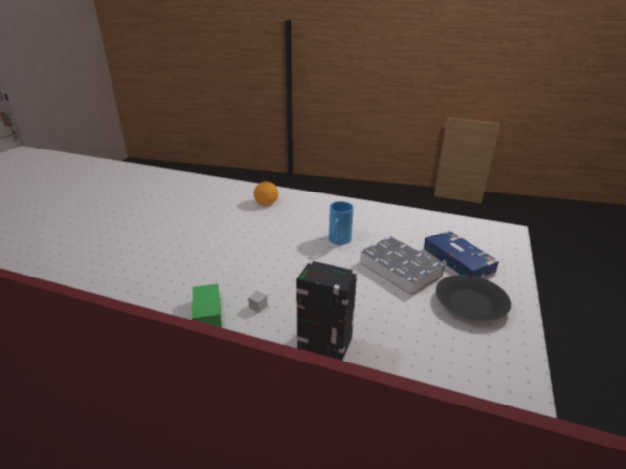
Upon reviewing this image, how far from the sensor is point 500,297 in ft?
3.15

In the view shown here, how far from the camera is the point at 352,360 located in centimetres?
81.7

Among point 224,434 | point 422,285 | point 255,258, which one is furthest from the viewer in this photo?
point 255,258

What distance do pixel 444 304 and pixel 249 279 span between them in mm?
446

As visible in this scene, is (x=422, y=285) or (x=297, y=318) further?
(x=422, y=285)

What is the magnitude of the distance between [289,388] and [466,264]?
59.3 cm

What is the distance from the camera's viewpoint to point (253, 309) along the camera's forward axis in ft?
3.07

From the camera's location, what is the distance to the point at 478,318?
35.40 inches

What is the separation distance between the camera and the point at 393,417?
0.58 m

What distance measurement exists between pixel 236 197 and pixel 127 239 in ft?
1.21

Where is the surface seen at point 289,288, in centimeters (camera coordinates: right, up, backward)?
(-5.6, -12.6, -100.2)

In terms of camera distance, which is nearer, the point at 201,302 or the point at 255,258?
the point at 201,302

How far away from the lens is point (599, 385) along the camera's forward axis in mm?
1906

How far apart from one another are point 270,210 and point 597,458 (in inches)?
39.87

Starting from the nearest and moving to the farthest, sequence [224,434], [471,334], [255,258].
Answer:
[224,434] → [471,334] → [255,258]

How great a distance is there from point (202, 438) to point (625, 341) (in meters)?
2.22

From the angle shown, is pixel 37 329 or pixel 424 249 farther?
pixel 424 249

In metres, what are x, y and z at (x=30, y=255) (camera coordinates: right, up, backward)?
(-0.725, -0.054, -1.111)

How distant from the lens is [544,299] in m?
2.42

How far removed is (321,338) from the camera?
2.642ft

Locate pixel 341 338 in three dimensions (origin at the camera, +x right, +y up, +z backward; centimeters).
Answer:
(5.2, -18.9, -78.6)

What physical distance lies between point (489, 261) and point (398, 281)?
9.27 inches

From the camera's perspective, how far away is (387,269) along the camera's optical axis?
1022 millimetres
